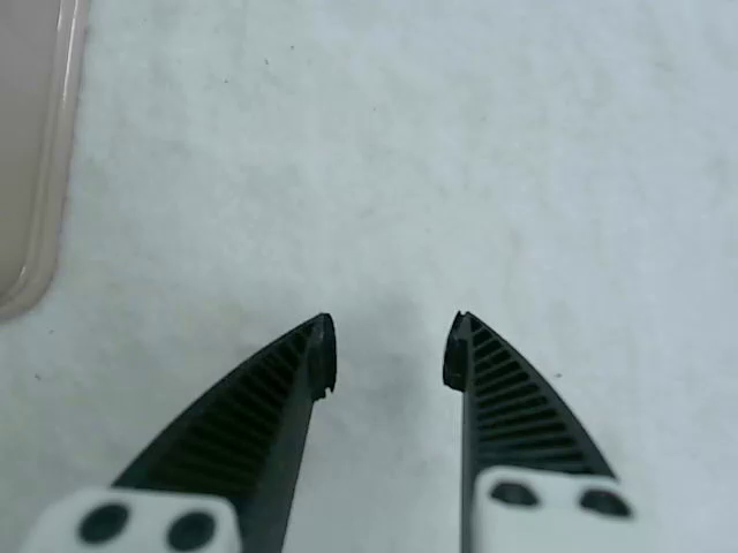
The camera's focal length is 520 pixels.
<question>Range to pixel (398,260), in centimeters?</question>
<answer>Looks like 21.6 centimeters.</answer>
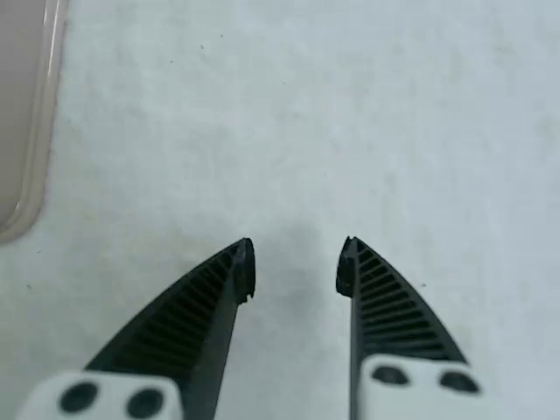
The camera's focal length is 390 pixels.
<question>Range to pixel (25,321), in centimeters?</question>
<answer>Looks like 19.1 centimeters.</answer>
